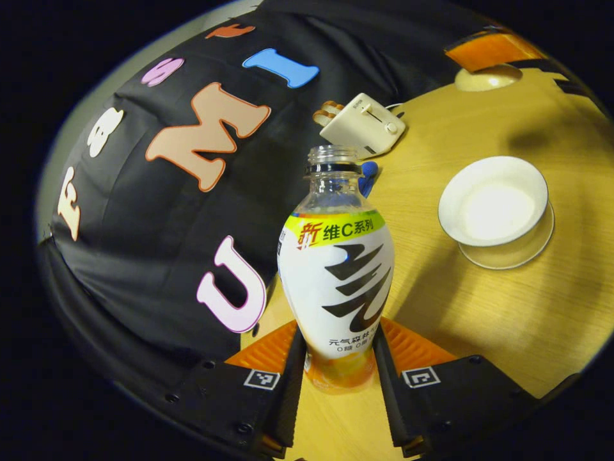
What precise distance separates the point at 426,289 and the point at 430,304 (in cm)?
2.0

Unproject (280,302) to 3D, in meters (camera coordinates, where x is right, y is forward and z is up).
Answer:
(-0.074, 0.503, -0.211)

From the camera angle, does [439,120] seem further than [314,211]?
Yes

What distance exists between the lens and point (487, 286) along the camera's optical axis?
0.11 m

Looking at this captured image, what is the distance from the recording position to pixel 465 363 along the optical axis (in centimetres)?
5.0

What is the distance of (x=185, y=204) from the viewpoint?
0.64 m

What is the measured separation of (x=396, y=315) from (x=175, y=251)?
746 mm

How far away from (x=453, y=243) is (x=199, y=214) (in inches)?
28.46

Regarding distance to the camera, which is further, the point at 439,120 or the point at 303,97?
the point at 303,97

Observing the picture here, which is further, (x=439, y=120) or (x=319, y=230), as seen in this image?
(x=439, y=120)

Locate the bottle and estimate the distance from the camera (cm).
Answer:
(337,256), 8.1 cm

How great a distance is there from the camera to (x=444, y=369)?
0.05 metres

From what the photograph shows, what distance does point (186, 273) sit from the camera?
0.66 meters

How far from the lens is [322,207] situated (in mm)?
90

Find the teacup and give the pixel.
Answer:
(495, 208)

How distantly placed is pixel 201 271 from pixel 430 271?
2.392 ft

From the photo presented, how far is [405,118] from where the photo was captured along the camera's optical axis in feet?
1.68

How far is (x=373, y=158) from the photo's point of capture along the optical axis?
1.713ft

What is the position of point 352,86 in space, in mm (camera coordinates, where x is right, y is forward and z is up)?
(145, 584, 628)
